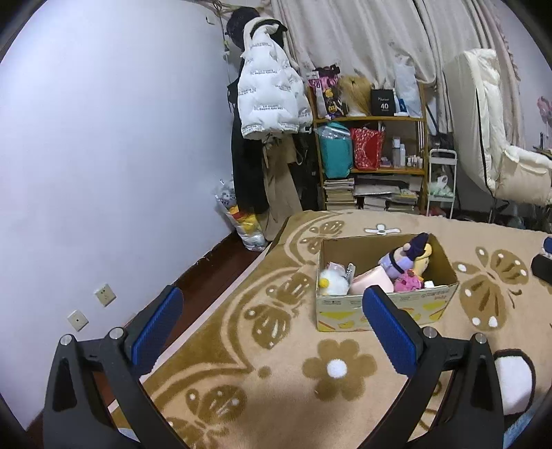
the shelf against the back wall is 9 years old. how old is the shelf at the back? 9 years old
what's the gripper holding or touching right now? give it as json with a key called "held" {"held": null}
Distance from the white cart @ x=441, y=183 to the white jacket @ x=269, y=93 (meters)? 1.112 m.
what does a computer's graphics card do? it handles the work of drawing images and video for the screen.
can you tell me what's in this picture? a room with a tan flower-patterned floor covering, an open box of soft toys, a shelf full of stuff, some hanging coats and a gripper's blue-tipped fingers in front.
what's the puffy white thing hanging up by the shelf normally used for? it's a jacket, worn to keep warm in cold weather.
